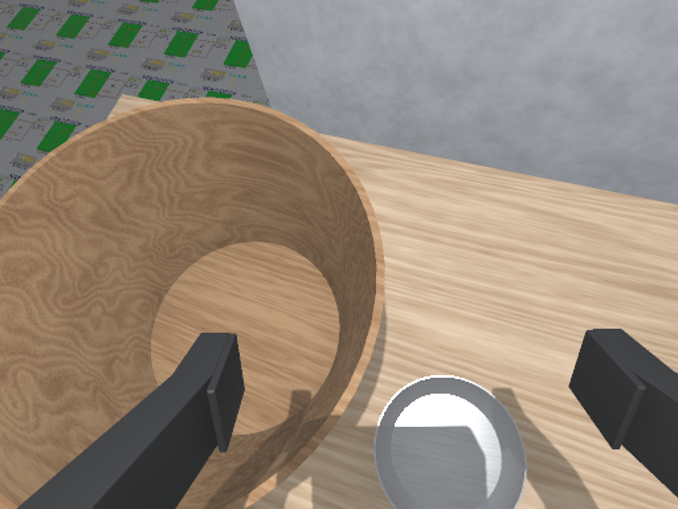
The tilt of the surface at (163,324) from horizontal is 0°.
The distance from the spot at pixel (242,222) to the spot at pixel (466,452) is 25.9 centimetres.
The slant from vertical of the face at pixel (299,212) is 13°.
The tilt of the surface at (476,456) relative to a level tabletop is 0°.
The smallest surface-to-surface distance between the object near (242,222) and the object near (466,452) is 4.2 centimetres.
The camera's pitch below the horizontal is 67°.
